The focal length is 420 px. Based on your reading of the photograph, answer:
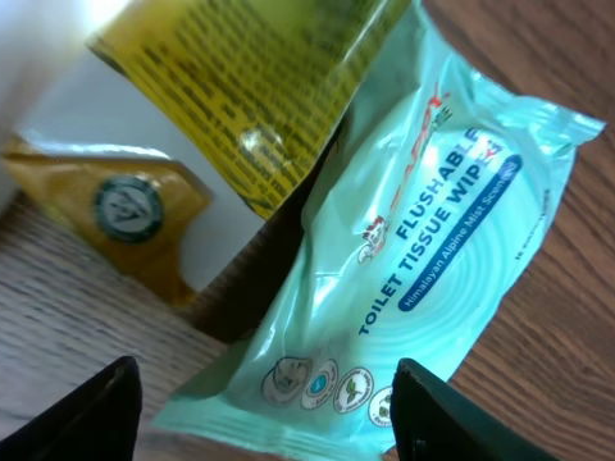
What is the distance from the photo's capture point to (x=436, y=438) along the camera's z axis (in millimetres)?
74

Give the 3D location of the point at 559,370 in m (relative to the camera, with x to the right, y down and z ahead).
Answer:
(0.099, 0.056, 0.176)

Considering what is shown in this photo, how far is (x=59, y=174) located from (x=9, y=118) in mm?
24

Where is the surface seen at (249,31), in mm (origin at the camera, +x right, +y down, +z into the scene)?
(-9, -31, 64)

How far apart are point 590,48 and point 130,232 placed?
16.1cm

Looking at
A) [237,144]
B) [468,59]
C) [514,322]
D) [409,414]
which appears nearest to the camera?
[237,144]

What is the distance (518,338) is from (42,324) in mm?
165

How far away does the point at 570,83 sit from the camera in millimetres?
149

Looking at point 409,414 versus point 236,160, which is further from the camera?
point 409,414

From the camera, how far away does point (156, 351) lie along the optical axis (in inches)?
4.84

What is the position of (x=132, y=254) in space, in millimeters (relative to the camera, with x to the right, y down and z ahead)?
(-28, 4, 65)

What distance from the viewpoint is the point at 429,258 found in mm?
111

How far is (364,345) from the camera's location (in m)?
0.111

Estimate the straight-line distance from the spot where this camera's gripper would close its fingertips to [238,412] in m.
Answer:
0.017

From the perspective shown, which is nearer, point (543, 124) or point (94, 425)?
point (94, 425)

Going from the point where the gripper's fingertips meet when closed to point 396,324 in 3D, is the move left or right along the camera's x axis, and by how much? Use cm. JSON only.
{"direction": "right", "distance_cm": 3.3}

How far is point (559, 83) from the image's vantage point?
0.485 feet

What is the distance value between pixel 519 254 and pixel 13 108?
12.5 cm

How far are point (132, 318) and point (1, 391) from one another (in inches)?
1.67

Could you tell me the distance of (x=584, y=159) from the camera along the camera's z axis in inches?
6.21

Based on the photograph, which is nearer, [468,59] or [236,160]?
[236,160]

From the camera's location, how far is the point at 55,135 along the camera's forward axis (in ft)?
0.193

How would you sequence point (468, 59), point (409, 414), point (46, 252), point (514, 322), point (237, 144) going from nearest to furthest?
point (237, 144), point (409, 414), point (46, 252), point (468, 59), point (514, 322)

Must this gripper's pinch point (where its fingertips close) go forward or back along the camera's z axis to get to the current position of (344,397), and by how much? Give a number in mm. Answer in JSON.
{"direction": "forward", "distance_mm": 18}

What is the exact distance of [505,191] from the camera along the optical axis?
111 mm

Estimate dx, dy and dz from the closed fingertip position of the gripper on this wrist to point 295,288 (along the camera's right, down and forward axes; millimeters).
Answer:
(7, -21, 3)

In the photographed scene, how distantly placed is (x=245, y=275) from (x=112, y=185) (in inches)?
2.76
